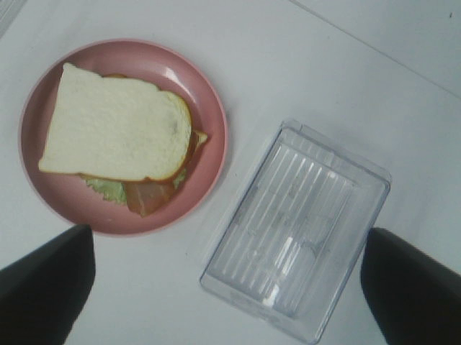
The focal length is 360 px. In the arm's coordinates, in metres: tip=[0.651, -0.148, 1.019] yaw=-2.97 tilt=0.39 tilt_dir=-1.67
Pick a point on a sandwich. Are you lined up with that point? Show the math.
Sandwich: pixel (115, 133)
Going straight down, the gripper lands at: (197, 190)
Gap right in the picture ≈ -0.079 m
Gap up in the picture ≈ 0.056 m
Picture right, in the arm's axes = (cos(yaw), sin(yaw)) = (cos(-2.97), sin(-2.97)) = (-0.985, -0.171)
Picture up, in the arm's axes = (-sin(yaw), cos(yaw)) = (0.171, -0.985)
Move = gap right · picture right + gap up · picture up = -0.079 · (-0.985, -0.171) + 0.056 · (0.171, -0.985) = (0.087, -0.042) m
New position = tip + move = (0.651, -0.148) + (0.087, -0.042) = (0.738, -0.190) m
Length of the move = √(0.087² + (-0.042)²) = 0.097 m
Lined up (within 0.02 m)? 0.097 ≥ 0.02, so no
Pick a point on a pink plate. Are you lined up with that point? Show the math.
Pink plate: pixel (204, 100)
Going straight down, the gripper lands at: (197, 190)
Gap right in the picture ≈ 0.008 m
Gap up in the picture ≈ 0.098 m
Picture right, in the arm's axes = (cos(yaw), sin(yaw)) = (cos(-2.97), sin(-2.97)) = (-0.985, -0.171)
Picture up, in the arm's axes = (-sin(yaw), cos(yaw)) = (0.171, -0.985)
Move = gap right · picture right + gap up · picture up = 0.008 · (-0.985, -0.171) + 0.098 · (0.171, -0.985) = (0.009, -0.098) m
New position = tip + move = (0.651, -0.148) + (0.009, -0.098) = (0.660, -0.246) m
Length of the move = √(0.009² + (-0.098)²) = 0.098 m
Lined up (within 0.02 m)? 0.098 ≥ 0.02, so no
